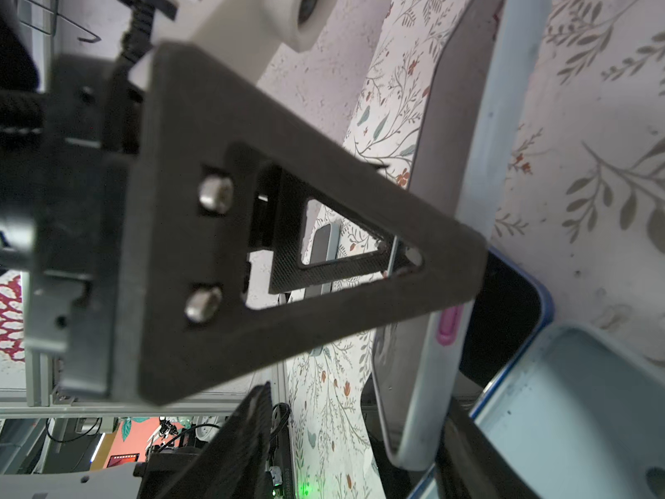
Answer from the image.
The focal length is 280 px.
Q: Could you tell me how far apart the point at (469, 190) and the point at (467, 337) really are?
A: Straight line: 90 mm.
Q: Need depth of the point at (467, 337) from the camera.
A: Roughly 133 mm.
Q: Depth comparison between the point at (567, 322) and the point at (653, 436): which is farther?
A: Looks like the point at (567, 322).
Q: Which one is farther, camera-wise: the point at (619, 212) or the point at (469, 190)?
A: The point at (619, 212), I'd say.
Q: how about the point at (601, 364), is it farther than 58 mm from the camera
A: yep
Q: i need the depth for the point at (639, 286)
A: Around 84 mm.
